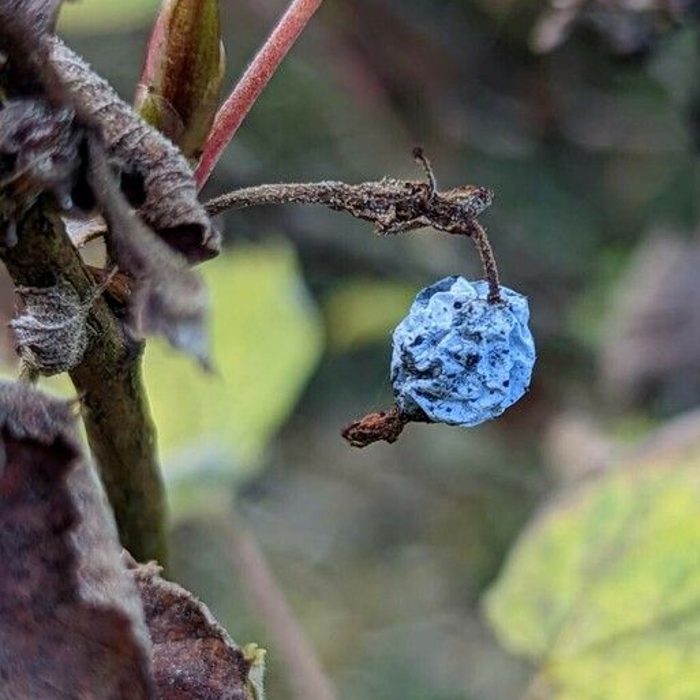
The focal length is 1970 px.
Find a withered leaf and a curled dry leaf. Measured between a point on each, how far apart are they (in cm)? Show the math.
Withered leaf: pixel (139, 158), depth ~ 9.4 cm
Curled dry leaf: pixel (152, 272), depth ~ 8.9 cm
Offset across the image ~ 0.6 cm
Depth offset = 9.4 - 8.9 = 0.5 cm
Straight-line distance = sqrt(offset across the image**2 + depth offset**2) = sqrt(0.6**2 + 0.5**2) = 0.8 cm
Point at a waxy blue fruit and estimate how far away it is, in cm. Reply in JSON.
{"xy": [461, 354], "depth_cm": 10.5}
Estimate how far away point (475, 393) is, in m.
0.105
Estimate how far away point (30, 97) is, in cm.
9.0
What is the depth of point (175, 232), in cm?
9.3
